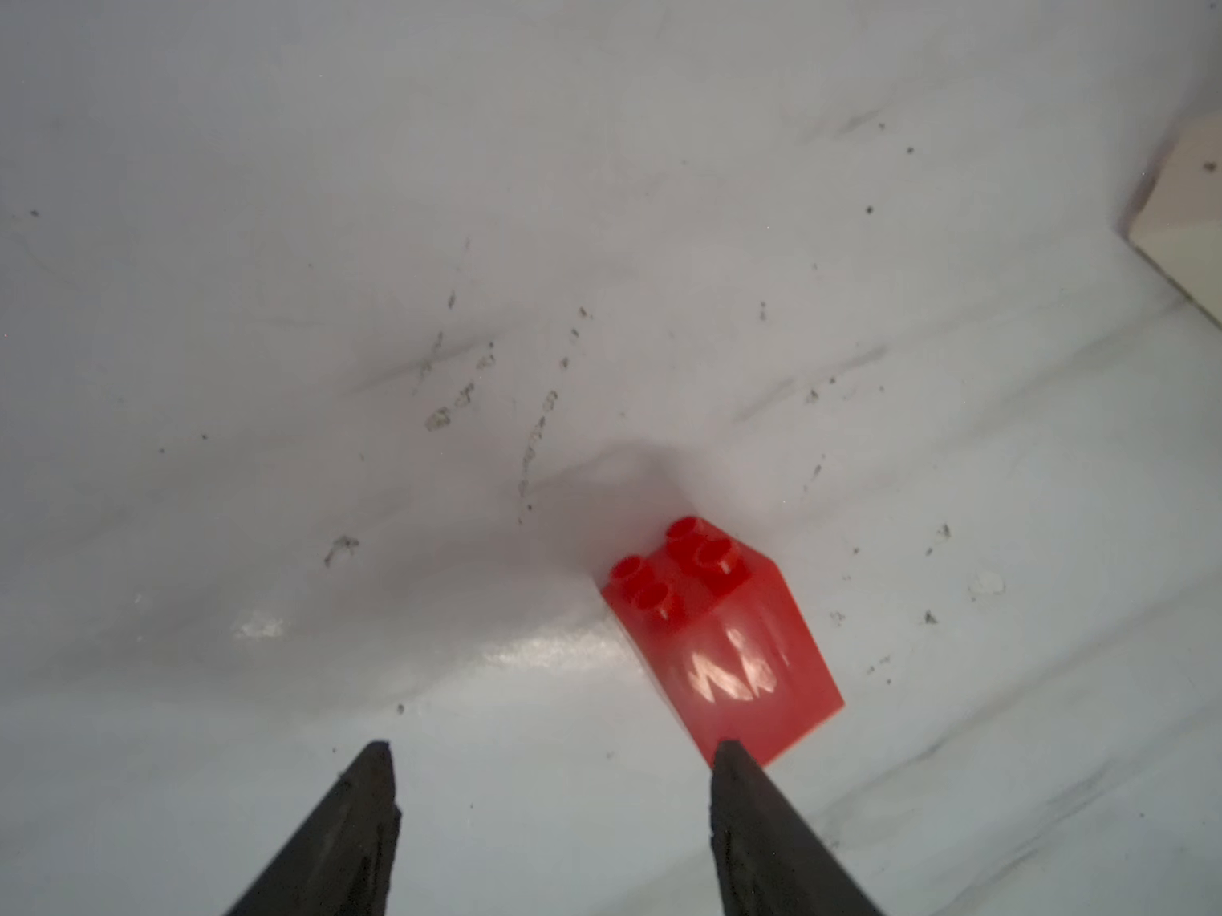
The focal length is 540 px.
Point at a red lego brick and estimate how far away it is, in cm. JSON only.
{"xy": [704, 606], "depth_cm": 10.6}
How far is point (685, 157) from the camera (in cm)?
11.9
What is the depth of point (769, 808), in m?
0.077
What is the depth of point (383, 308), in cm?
11.2
